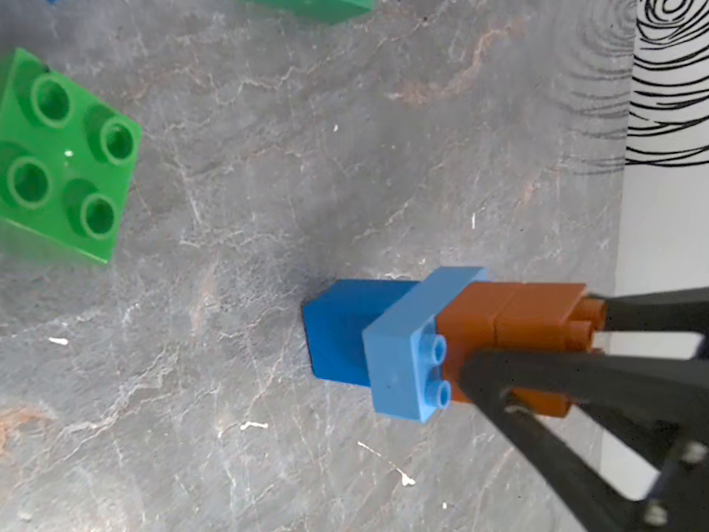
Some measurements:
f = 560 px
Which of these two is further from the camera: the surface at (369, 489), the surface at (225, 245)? The surface at (369, 489)
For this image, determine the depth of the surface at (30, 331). About 13.8 centimeters
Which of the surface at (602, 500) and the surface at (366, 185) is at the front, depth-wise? The surface at (602, 500)
